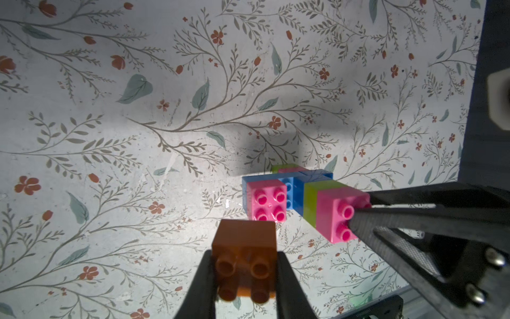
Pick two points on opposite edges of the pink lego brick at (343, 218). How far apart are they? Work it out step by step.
True span ≈ 3.8 cm
Edge pixels: (342, 241), (345, 187)
Apparent span = √((345 - 342)² + (241 - 187)²) = 54 px
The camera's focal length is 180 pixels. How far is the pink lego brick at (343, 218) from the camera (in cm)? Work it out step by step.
Depth = focal length × true span / apparent span = 180 × 3.8 / 54 = 12.7 cm
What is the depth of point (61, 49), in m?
0.151
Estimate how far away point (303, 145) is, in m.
0.242
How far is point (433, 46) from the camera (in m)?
0.291
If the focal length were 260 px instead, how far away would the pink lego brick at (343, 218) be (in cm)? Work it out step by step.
Depth = focal length × true span / apparent span = 260 × 3.8 / 54 = 18.3 cm
